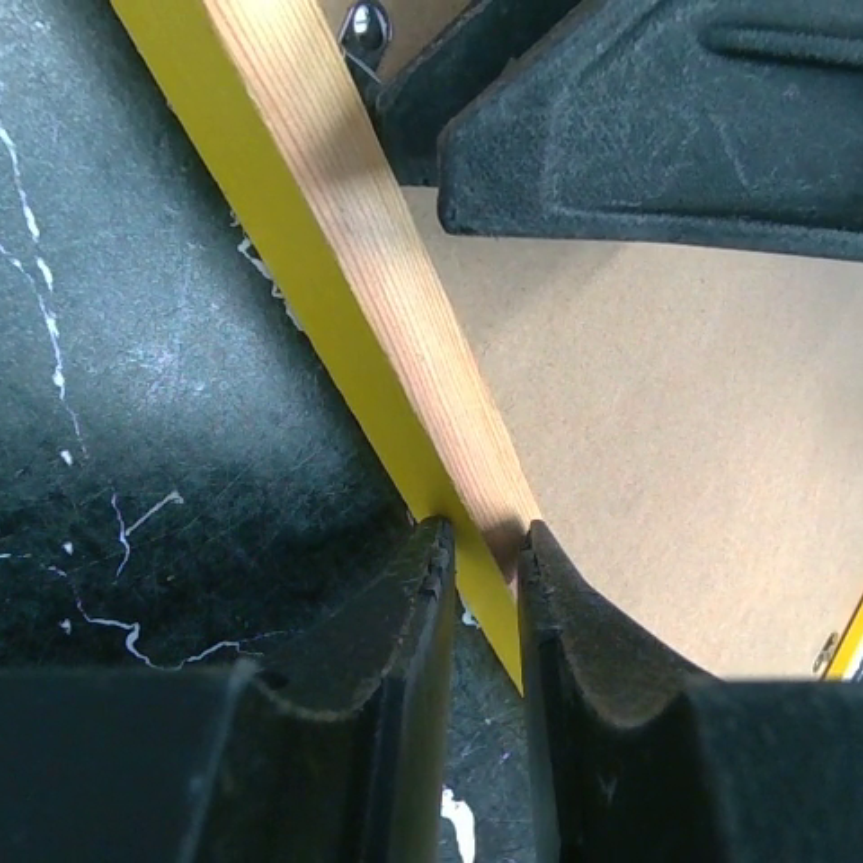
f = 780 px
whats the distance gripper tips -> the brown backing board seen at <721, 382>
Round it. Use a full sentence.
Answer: The brown backing board seen at <721, 382> is located 4 inches from the end effector's fingertips.
